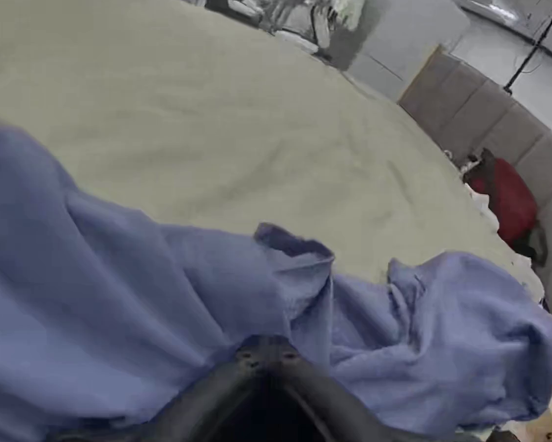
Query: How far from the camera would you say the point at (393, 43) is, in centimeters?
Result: I'd say 255.9 centimeters.
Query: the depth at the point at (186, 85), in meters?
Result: 0.281 meters, roughly.
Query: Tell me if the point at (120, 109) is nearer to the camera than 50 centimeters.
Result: Yes.
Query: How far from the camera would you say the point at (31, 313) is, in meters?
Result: About 0.077 meters.
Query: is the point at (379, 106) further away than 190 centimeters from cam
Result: No.
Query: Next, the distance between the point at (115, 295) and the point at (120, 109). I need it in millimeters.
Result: It comes to 177 millimeters.
